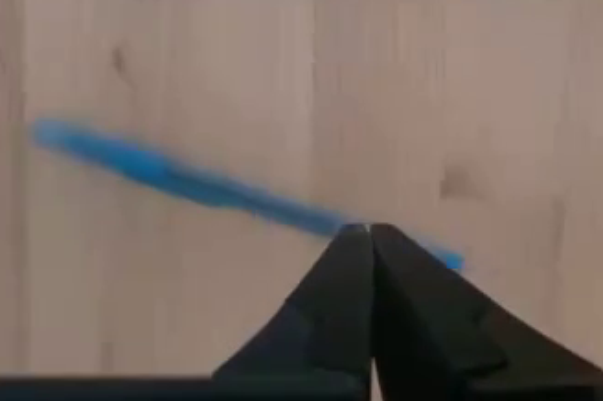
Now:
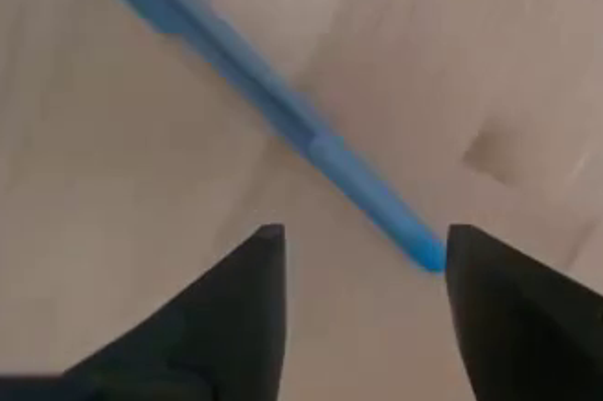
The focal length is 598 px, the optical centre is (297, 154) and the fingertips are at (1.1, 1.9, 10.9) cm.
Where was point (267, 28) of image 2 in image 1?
[274, 174]
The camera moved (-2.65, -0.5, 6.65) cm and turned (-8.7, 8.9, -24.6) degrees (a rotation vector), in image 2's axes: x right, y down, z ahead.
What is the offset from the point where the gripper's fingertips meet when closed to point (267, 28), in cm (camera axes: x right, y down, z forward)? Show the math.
In image 1: (274, 174)
Lens distortion: small
Without the rotation = (274, 174) rotated by (8.7, -8.9, 24.6) degrees = (195, 53)
Parallax in x = 195 - 267 = -72 px
Pixels from centre = 195 - 297 = -102 px
Depth = (focal length × move right - pixels from centre × move ahead) / parallax = (598 × (-2.65) - (-102) × 6.65) / (-72) = (-1584.7 - (-678.3)) / (-72) = -906.4 / (-72) = 12.6 cm
Right of the camera = (x - centre x) × depth / focal length = (267 - 297) × 12.6 / 598 = -0.6 cm
Down from the camera = (y - centre y) × depth / focal length = (28 - 154) × 12.6 / 598 = -2.7 cm
Offset = (right, down, depth) - fingertips = (-0.6, -2.7, 12.6) - (1.1, 1.9, 10.9) = (-1.7, -4.6, 1.7) cm
Would closing now pinch that exact spot? no
